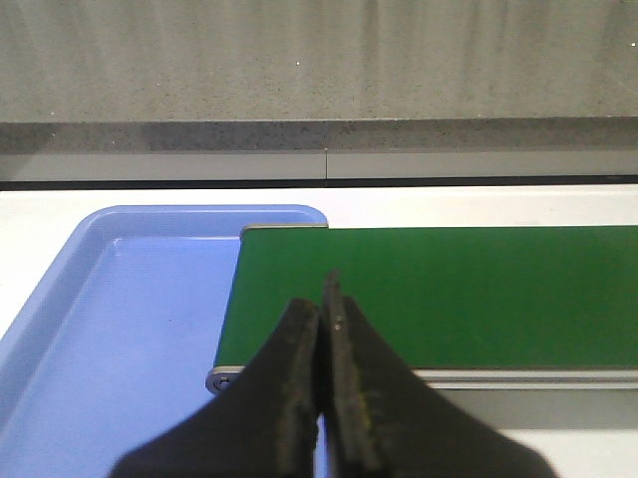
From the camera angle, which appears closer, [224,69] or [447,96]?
[447,96]

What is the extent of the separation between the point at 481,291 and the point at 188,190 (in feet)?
1.294

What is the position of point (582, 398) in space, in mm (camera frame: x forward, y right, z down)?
(338, 180, 125)

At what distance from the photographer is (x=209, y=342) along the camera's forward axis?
42.4 cm

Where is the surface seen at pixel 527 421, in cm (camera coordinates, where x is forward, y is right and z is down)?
(35.8, 15.1, 14.9)

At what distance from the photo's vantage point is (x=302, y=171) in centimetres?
61.9

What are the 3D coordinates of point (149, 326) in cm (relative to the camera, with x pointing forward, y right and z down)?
(44.0, -15.3, 9.8)

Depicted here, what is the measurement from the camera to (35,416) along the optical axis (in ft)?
1.214

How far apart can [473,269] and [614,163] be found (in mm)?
336

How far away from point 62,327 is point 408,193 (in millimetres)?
402

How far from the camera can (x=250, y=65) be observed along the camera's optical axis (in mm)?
715

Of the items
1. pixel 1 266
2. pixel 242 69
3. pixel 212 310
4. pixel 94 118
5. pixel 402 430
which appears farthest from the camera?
pixel 242 69

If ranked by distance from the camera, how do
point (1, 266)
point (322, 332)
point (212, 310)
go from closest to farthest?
point (322, 332) < point (212, 310) < point (1, 266)

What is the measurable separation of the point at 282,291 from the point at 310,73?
401 mm

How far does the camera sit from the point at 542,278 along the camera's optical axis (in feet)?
1.268

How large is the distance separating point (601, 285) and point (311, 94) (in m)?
0.399

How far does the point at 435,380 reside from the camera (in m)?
0.327

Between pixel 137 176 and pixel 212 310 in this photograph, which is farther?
pixel 137 176

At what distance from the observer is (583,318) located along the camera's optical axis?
0.354 m

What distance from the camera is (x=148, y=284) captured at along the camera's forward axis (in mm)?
484

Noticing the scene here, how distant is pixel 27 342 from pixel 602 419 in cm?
45.0

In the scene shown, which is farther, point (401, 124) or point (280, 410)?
point (401, 124)

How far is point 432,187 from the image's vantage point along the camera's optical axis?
62.0cm
